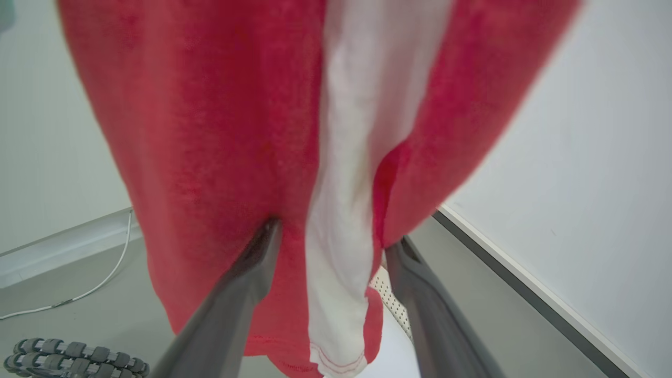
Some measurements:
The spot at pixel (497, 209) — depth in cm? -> 62.4 cm
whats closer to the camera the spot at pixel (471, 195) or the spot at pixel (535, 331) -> the spot at pixel (535, 331)
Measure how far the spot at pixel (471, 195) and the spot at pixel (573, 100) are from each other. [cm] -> 32.0 cm
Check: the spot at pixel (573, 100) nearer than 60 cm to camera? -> yes
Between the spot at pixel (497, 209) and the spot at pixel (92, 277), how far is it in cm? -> 98.5 cm
